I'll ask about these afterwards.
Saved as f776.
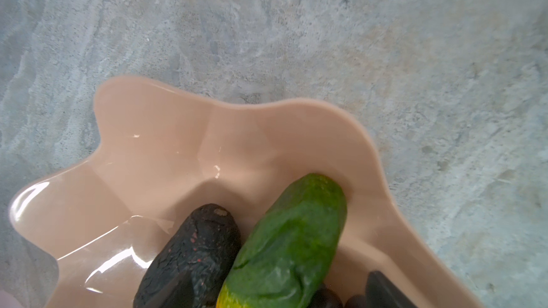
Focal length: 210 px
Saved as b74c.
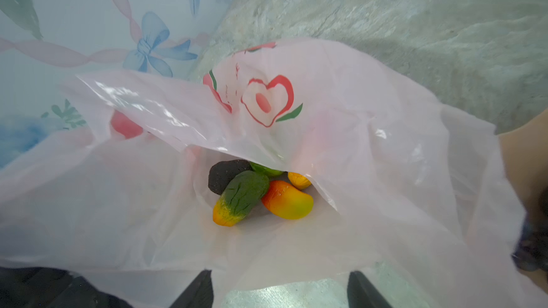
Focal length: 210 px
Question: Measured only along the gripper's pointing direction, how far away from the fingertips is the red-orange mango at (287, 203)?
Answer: It's 163 mm.

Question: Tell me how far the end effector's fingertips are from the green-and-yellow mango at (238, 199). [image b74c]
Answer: Close to 179 mm.

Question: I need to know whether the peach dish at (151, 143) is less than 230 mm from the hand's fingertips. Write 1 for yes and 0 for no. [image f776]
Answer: 1

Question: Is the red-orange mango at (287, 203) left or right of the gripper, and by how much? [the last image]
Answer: Roughly 4 mm right for the red-orange mango at (287, 203).

